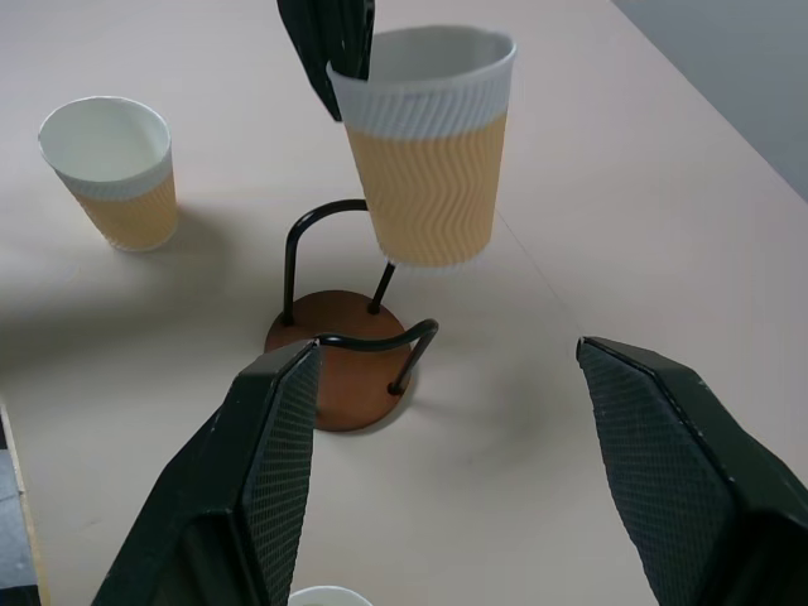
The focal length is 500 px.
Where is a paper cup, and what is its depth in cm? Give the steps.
Position in the image: (105, 144)
Opposite edges: (78, 200), (168, 132)
Apparent size = √((168 − 78)² + (200 − 132)²) = 113 px
True size ≈ 7.0 cm
Distance from the camera = focal length × true size / apparent size = 500 × 7.0 / 113 = 31.0 cm
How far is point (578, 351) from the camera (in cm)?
10.7
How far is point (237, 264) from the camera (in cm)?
37.2
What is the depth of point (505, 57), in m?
0.182
